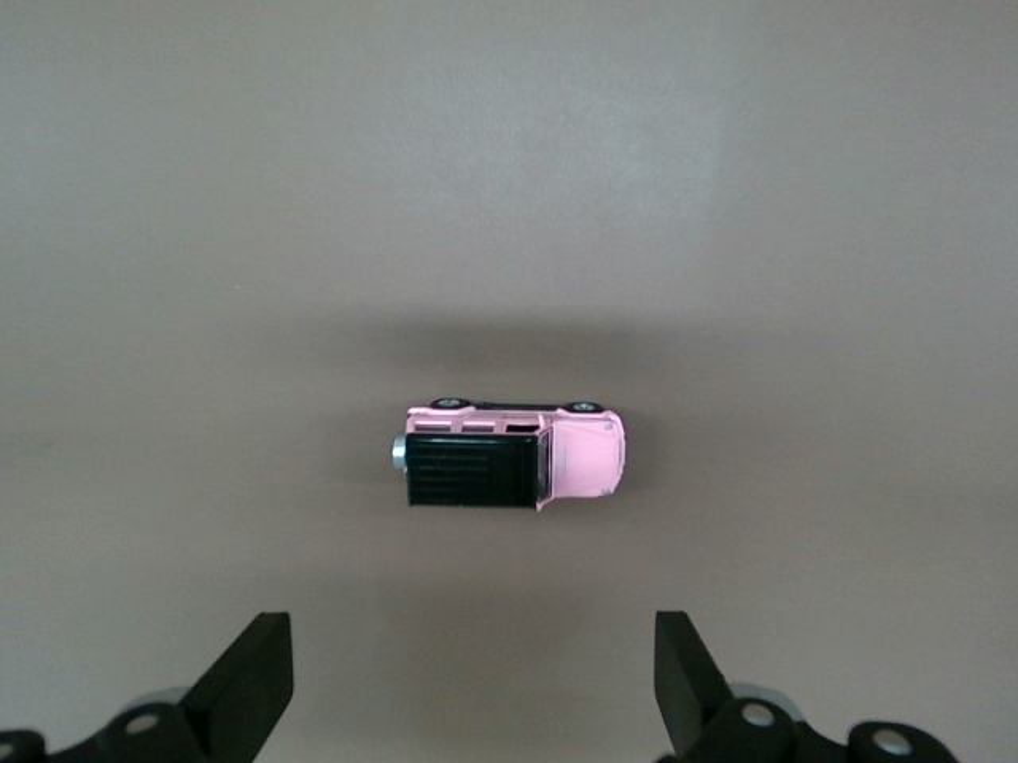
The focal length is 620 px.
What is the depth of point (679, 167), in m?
0.331
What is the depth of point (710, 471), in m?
0.381
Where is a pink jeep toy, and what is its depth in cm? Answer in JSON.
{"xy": [465, 453], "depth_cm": 32.0}
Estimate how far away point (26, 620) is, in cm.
42.4
